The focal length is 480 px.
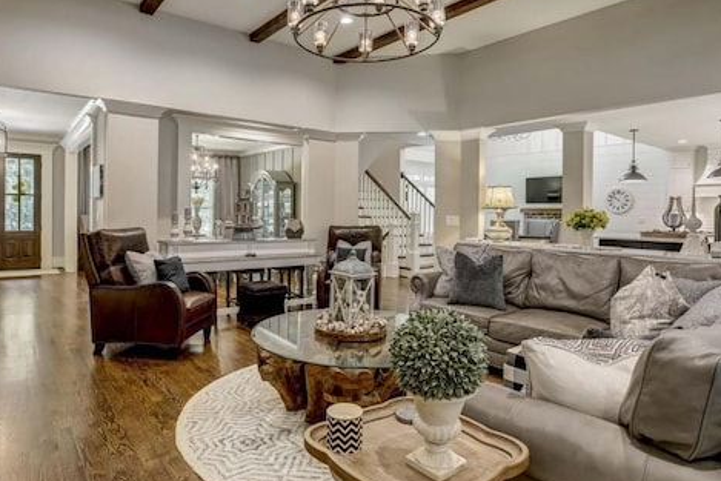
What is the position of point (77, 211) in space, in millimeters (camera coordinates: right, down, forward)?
(-5479, -571, 9058)

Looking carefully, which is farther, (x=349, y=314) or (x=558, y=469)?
(x=349, y=314)

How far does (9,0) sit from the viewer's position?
4.35m

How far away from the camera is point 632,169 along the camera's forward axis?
28.1 ft

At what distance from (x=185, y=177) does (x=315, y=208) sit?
184 cm

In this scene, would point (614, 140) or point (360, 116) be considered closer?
point (360, 116)

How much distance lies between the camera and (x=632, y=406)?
1.38 meters

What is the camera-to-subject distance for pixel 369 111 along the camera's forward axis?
267 inches

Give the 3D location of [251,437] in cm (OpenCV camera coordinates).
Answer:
(-64, 113, 284)

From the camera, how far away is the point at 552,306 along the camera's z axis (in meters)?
4.13

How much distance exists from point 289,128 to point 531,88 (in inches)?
122

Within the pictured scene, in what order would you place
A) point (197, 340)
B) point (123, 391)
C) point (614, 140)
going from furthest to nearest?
point (614, 140), point (197, 340), point (123, 391)

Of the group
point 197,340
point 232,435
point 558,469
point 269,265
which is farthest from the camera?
point 269,265

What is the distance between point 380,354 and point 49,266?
886 centimetres

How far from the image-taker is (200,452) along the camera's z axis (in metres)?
2.63

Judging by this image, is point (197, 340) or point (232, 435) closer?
point (232, 435)

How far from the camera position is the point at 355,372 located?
2759 millimetres

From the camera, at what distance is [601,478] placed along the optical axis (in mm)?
1317

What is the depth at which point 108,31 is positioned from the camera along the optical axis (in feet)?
16.2

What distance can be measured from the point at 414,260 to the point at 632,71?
4.92m

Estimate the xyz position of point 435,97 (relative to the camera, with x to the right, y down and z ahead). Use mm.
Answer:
(1028, -1984, 6666)

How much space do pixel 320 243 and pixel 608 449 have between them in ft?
18.7

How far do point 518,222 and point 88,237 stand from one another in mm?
10170
